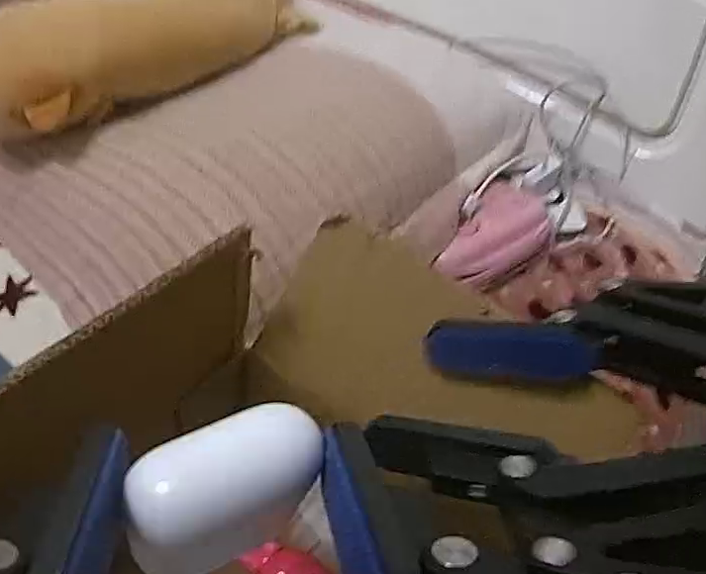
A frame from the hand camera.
(1) Which object, the surface at <213, 526> or the surface at <477, 356>, has more distance to the camera?
Solution: surface at <477, 356>
(2) Need depth of the surface at <362, 45> from the camera. In millimeters, please. Just the number.
Solution: 493
(3) What depth does the camera see the surface at <352, 72> at? In millimeters, please. Just the number.
Solution: 450
